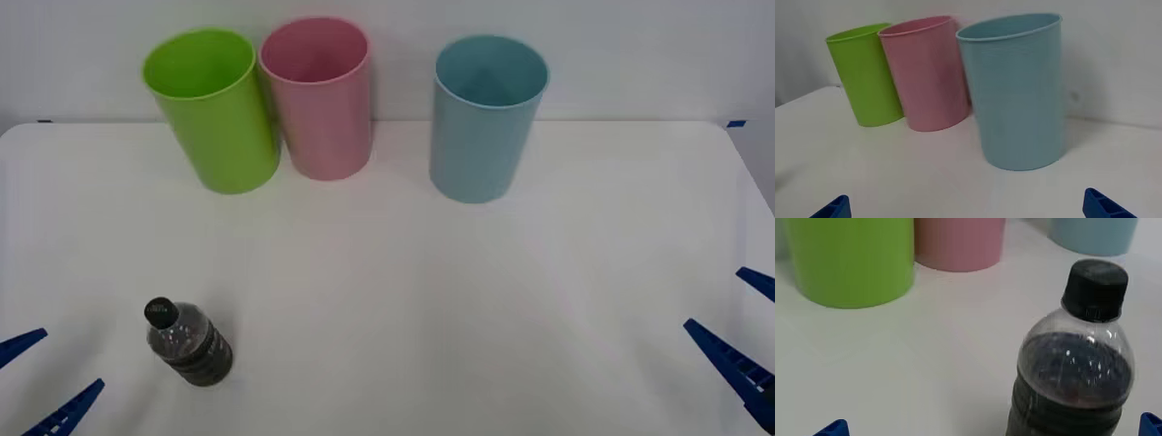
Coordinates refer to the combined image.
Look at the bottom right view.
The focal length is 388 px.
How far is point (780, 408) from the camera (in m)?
0.329
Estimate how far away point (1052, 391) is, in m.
0.206
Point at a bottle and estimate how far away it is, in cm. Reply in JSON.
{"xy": [1068, 405], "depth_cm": 20.5}
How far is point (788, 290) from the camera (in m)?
0.499
